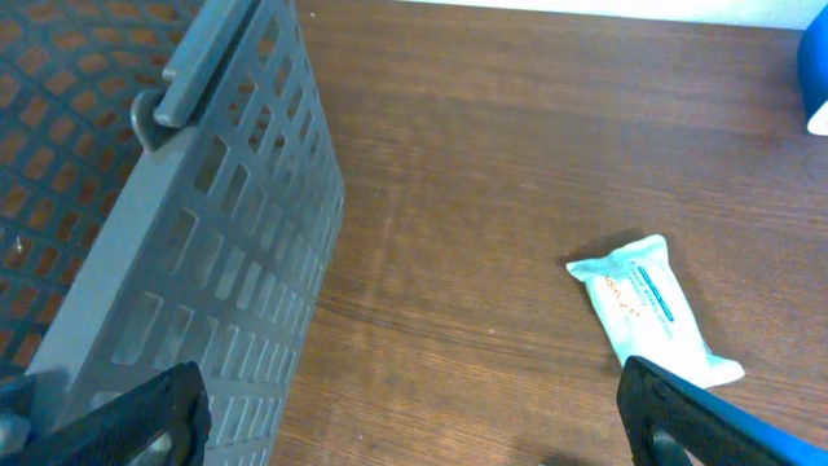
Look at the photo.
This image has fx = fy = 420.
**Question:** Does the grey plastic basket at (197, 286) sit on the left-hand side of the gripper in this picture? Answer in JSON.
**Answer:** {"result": true}

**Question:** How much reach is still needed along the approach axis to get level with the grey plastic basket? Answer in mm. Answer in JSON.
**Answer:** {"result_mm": 89}

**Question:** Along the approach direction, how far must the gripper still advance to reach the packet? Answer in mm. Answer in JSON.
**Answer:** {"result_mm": 208}

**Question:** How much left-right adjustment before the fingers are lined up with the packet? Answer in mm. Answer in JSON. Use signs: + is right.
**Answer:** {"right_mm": 180}

